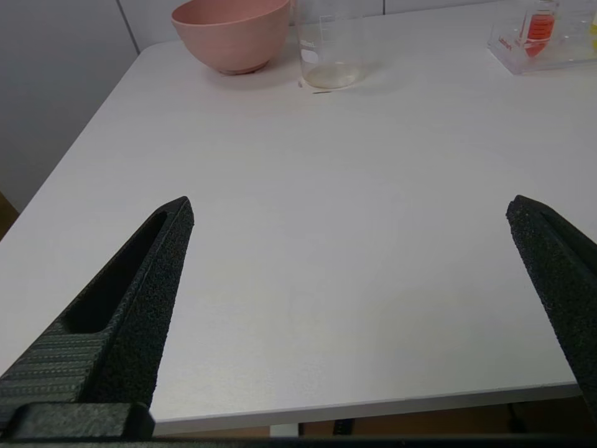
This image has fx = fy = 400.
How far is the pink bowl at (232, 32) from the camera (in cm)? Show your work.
Physical span ≈ 12.4 cm
Edge pixels: (180, 37), (285, 37)
Span in pixels = 285 − 180 = 105 px
Distance = focal length × physical span / span in pixels = 400 × 12.4 / 105 = 47.2 cm
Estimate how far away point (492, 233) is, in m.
0.278
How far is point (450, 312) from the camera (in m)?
0.239
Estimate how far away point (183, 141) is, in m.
0.403
